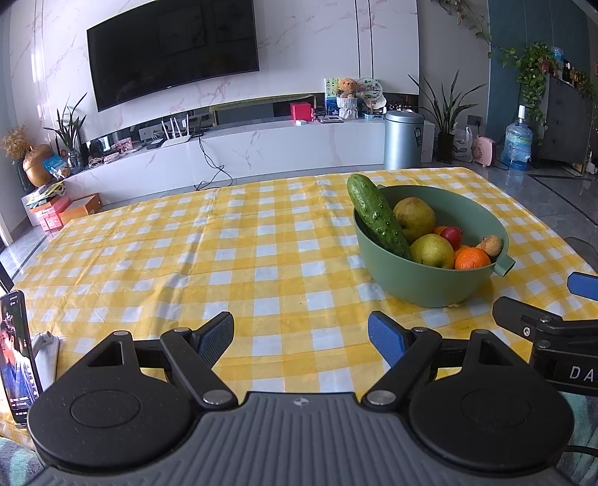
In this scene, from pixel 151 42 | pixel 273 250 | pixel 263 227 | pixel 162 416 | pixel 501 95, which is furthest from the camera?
pixel 501 95

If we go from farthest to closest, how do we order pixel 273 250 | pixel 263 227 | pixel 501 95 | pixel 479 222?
pixel 501 95
pixel 263 227
pixel 273 250
pixel 479 222

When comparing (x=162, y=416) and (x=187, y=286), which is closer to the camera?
(x=162, y=416)

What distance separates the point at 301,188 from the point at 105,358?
544 millimetres

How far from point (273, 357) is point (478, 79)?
2647 millimetres

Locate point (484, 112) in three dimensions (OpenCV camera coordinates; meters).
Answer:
(1.672, -1.243, 1.888)

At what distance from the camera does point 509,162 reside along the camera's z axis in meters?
1.878

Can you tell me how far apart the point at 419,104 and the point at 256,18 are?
137.7 cm

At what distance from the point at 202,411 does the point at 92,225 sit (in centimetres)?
69.9

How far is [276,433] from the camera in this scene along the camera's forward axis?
0.050 metres

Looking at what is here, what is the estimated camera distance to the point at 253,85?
65.11 inches

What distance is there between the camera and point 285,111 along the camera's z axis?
1.839 metres

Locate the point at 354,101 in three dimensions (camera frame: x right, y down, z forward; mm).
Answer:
(374, -1016, 1697)

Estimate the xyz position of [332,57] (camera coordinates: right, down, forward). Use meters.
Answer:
(0.220, -1.335, 1.595)

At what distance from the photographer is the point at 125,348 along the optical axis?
74 mm

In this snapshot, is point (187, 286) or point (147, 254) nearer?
point (187, 286)

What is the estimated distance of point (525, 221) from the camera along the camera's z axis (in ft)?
1.414

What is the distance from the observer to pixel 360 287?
1.095 feet

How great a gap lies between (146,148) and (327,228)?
1746 mm

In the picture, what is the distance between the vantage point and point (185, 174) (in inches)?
66.97

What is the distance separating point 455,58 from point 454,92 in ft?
1.001

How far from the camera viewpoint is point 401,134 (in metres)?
1.503

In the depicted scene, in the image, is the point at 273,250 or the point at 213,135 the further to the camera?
the point at 213,135
